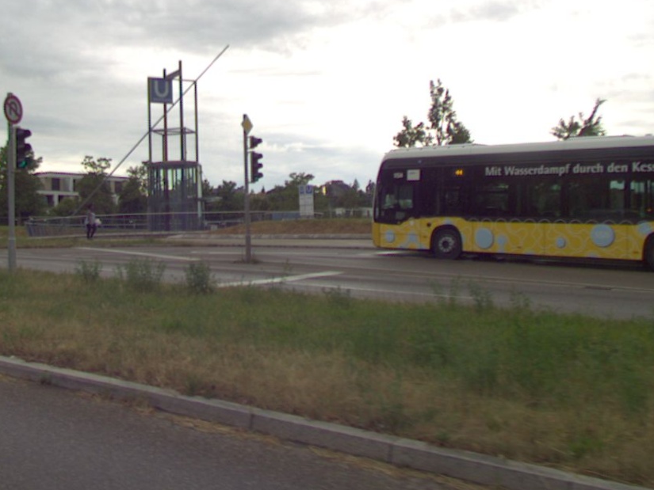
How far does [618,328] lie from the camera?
31.6 feet

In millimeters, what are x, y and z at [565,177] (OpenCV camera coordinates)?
(6129, -1764, 22159)

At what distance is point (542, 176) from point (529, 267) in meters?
2.86

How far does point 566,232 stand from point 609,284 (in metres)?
3.69

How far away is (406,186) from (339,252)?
6.50m

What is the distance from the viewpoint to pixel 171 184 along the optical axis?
5124cm

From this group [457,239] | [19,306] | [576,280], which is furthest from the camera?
[457,239]

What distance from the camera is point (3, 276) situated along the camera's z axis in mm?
14242

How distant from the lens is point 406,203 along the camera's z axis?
25.3 metres

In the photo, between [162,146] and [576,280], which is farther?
[162,146]

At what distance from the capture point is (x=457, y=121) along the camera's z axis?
39531 millimetres

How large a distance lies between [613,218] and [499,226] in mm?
3014

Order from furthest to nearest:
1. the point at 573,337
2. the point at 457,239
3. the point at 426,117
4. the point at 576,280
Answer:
the point at 426,117, the point at 457,239, the point at 576,280, the point at 573,337

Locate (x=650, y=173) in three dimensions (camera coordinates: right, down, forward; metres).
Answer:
(7.72, -1.75, 20.90)

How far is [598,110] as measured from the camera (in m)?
41.0

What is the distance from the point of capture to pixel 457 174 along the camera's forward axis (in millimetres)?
24086

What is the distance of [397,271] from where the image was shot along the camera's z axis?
21.7m

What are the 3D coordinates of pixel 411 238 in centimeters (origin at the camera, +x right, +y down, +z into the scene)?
(245, -22, 2512)

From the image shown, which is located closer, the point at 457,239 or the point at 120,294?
the point at 120,294

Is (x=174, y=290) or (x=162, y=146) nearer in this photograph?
(x=174, y=290)

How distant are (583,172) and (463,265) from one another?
14.6 feet

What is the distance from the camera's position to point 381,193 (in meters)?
25.8

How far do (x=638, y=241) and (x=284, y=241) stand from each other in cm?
2005
